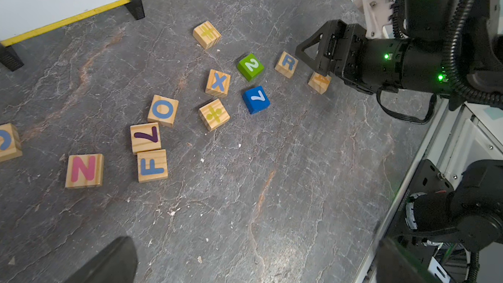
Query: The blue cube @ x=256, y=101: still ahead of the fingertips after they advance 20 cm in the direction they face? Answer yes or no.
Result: Yes
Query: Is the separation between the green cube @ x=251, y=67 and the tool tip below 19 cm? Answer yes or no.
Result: No
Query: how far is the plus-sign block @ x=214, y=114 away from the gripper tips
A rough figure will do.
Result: The gap is 24 cm.
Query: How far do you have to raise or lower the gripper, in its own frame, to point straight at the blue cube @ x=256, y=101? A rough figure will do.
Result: Move 6 cm down.
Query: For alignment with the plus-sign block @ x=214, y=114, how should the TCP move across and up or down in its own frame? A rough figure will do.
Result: Move 5 cm left and 6 cm down.
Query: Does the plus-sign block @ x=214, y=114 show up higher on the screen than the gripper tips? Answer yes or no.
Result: Yes.
